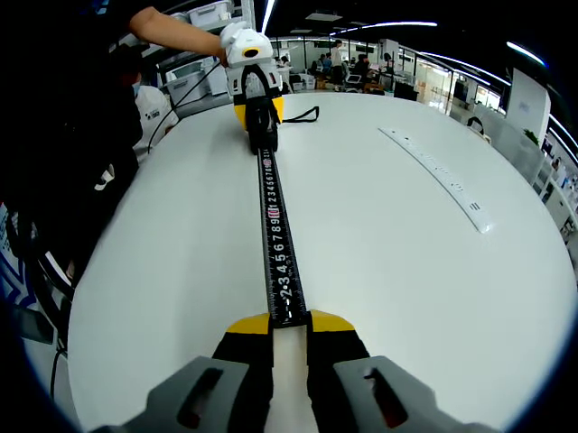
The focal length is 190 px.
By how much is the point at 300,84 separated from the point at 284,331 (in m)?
5.15

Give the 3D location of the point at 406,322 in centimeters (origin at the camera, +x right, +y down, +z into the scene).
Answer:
(8.6, 7.5, 11.0)

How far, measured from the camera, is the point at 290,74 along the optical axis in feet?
12.56

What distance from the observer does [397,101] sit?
1.951ft

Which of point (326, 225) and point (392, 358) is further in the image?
point (326, 225)

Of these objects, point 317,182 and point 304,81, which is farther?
point 304,81

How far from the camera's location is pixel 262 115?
9.67 inches

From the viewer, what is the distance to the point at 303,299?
0.399 ft

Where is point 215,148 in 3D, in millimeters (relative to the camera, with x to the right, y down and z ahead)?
(-144, -139, 318)

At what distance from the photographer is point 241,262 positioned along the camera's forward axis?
0.515 feet

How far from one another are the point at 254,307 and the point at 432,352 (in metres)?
0.14

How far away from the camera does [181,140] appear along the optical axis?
1.293ft

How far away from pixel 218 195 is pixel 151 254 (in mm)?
109

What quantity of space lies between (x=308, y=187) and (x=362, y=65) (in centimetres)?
515.8

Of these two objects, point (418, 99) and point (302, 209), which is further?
point (418, 99)

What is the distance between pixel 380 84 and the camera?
3.36m

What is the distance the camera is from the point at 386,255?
0.496 feet
